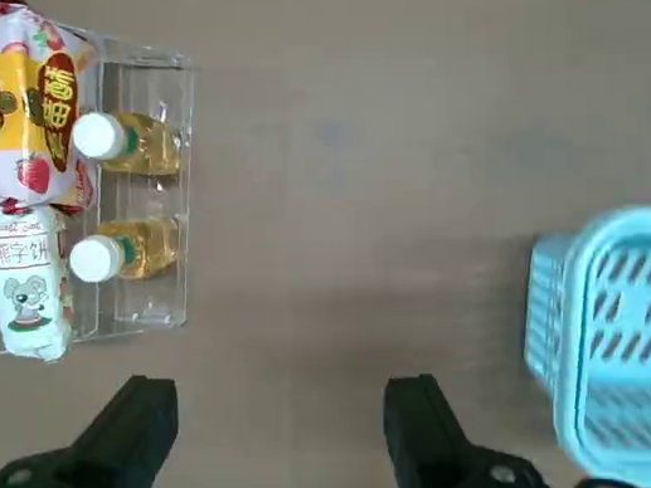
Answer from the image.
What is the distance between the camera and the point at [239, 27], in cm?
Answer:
55.8
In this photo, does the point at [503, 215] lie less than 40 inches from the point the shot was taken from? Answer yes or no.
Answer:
Yes
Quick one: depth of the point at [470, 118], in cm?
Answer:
56.6
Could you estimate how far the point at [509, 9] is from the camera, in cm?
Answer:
55.4
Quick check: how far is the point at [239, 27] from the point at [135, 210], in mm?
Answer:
250
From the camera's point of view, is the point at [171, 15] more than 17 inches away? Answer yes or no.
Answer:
Yes
